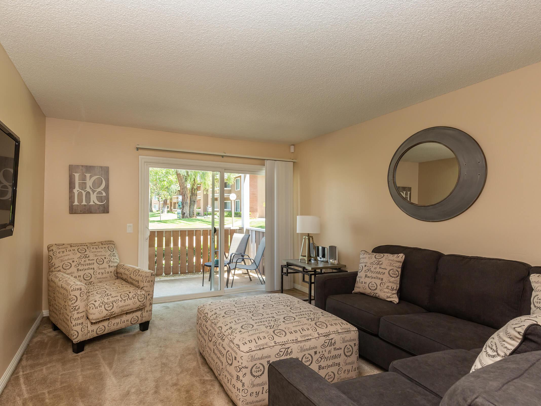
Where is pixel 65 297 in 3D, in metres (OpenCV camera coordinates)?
(-1.90, 0.87, 2.93)

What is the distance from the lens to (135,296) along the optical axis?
329cm

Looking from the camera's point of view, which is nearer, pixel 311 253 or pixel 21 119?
pixel 21 119

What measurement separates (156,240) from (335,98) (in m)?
3.14

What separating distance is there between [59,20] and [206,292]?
3.89 meters

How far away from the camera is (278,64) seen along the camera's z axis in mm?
2555

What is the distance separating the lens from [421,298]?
2916 mm

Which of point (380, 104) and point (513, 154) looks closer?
point (513, 154)

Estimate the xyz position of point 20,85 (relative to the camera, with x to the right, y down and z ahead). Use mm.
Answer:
(-2184, -1026, 2755)

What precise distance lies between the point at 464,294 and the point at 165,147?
402 cm

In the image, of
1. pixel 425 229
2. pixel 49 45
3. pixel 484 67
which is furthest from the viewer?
pixel 425 229

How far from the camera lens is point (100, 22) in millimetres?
1970

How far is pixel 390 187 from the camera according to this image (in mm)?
3743

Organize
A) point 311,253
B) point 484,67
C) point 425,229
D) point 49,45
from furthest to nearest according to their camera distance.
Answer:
point 311,253 → point 425,229 → point 484,67 → point 49,45

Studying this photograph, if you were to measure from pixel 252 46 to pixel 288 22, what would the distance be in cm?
36

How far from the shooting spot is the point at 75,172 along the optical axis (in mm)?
4055

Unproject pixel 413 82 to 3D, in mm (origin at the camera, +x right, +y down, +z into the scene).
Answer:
(1289, -1088, 2914)

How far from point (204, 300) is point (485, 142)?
3.94 metres

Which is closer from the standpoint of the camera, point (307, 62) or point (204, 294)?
point (307, 62)

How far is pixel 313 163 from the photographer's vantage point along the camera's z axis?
17.0 feet

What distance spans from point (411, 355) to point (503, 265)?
3.23 ft

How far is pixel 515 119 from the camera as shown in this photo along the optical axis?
268 cm

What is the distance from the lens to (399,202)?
364cm
